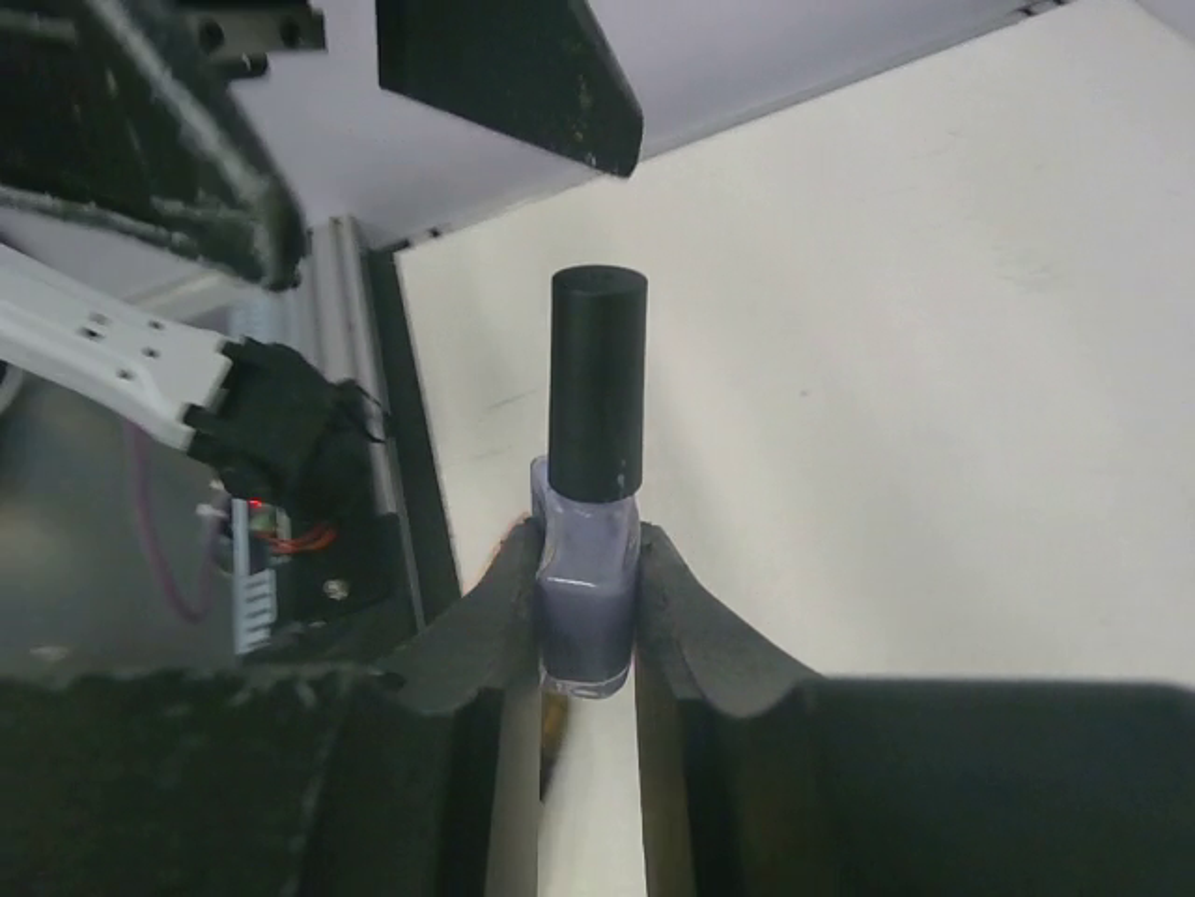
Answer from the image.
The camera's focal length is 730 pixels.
Which object has the smaller footprint in reality, the black cap at pixel (x=600, y=303) or the small purple bottle?
The black cap.
is the small purple bottle down or up from the black cap at pixel (x=600, y=303) in the frame
Down.
